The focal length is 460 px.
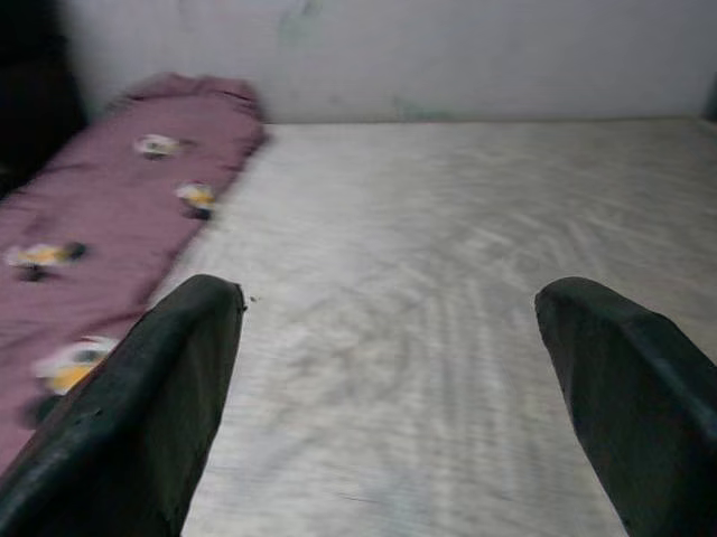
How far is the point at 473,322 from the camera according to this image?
2.079 ft

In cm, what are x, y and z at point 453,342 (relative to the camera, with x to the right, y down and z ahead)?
(12.3, 10.6, 60.6)

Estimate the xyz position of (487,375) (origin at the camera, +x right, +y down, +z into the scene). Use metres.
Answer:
(0.156, 0.137, 0.559)

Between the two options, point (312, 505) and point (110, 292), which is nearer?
point (312, 505)

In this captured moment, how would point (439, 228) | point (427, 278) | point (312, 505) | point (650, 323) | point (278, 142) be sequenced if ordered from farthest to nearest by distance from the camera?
point (278, 142), point (439, 228), point (427, 278), point (312, 505), point (650, 323)

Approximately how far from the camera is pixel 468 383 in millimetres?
551

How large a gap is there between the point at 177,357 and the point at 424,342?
1.833ft

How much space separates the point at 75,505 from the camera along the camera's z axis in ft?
0.16

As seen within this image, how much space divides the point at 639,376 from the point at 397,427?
18.33 inches

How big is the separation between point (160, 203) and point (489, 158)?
73.5 centimetres

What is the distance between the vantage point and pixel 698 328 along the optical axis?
1.994ft

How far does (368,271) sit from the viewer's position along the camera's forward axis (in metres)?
0.74

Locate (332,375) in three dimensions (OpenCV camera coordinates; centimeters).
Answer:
(-3.5, 14.0, 57.2)

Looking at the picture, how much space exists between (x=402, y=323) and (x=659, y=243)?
47.8cm

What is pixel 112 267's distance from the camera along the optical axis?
75.1cm

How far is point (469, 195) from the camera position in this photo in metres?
0.94

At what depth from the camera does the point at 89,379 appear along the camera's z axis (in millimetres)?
62

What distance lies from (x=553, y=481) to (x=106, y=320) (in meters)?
0.59

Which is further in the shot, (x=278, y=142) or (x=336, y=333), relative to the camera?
(x=278, y=142)

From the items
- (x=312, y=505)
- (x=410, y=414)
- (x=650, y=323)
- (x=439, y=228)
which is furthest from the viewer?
(x=439, y=228)

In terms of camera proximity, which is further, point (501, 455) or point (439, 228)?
point (439, 228)

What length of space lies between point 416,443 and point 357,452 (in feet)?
0.21

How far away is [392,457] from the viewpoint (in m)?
0.48
